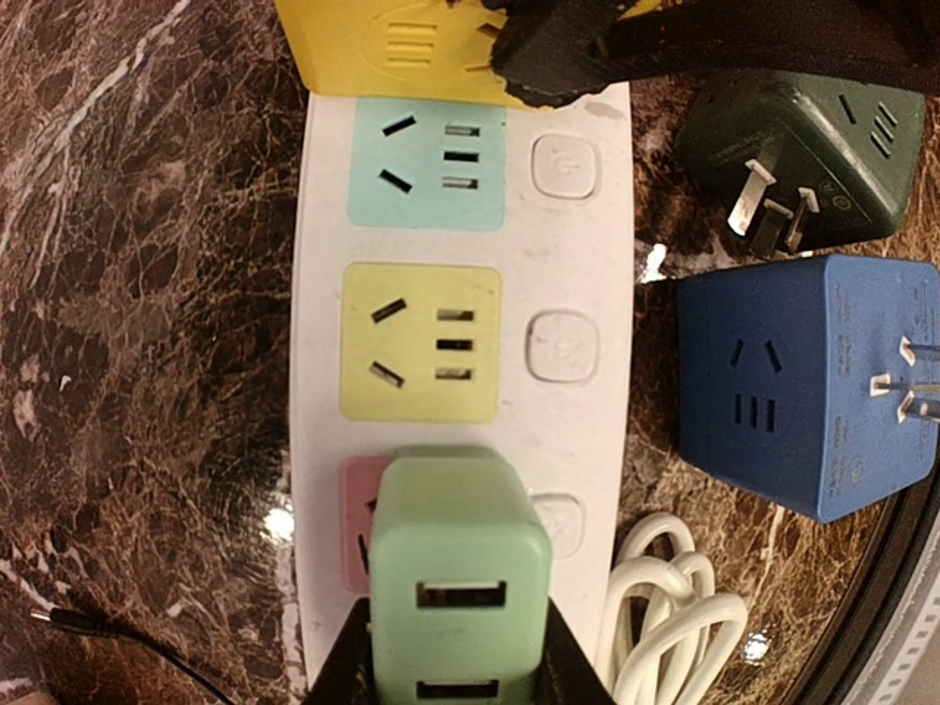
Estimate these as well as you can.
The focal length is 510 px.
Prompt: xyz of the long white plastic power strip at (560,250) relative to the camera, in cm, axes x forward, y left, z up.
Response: (10.9, -2.3, 2.3)

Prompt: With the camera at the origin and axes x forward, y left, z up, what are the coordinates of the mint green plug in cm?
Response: (6.3, -0.1, -2.5)

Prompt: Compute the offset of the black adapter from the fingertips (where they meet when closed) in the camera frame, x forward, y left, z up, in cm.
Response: (0.0, -8.5, 10.3)

